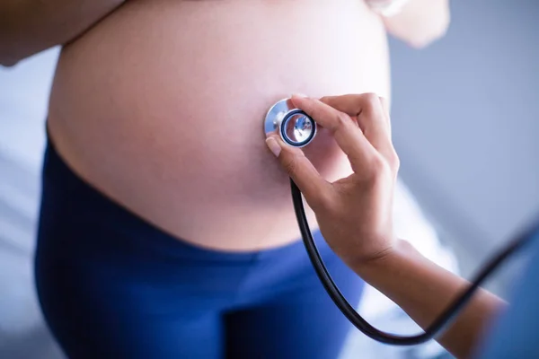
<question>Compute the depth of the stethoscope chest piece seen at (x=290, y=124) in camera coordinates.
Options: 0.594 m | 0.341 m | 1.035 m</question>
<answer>0.594 m</answer>
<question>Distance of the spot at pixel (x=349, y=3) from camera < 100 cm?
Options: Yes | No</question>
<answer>Yes</answer>
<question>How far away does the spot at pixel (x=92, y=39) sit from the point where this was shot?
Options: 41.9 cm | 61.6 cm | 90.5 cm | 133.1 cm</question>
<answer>61.6 cm</answer>
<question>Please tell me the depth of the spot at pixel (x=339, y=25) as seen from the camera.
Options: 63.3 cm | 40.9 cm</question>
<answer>63.3 cm</answer>
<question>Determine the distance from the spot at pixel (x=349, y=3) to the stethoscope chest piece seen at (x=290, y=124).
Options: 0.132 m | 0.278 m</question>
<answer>0.132 m</answer>
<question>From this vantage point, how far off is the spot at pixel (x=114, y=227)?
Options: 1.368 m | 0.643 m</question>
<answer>0.643 m</answer>
